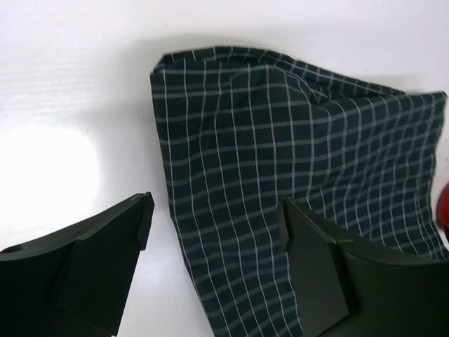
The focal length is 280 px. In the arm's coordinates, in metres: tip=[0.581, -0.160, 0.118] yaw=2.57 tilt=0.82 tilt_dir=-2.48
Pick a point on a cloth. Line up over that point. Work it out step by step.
Cloth: pixel (261, 126)
Spot straight below the gripper: (184, 179)
Offset right in the image: about 0.068 m
Offset up in the image: about 0.044 m
Image right, in the arm's axes = (cos(yaw), sin(yaw)) = (cos(2.57), sin(2.57)) = (-0.841, 0.541)
Image up, in the arm's axes = (-sin(yaw), cos(yaw)) = (-0.541, -0.841)
Move = offset right * image right + offset up * image up = 0.068 * (-0.841, 0.541) + 0.044 * (-0.541, -0.841) = (-0.081, 0.000) m
Goal = tip + move = (0.581, -0.160) + (-0.081, 0.000) = (0.500, -0.160) m
Length of the move = sqrt((-0.081)^2 + 0.000^2) = 0.081 m
Lined up already (within 0.02 m)? 0.081 >= 0.02, so no
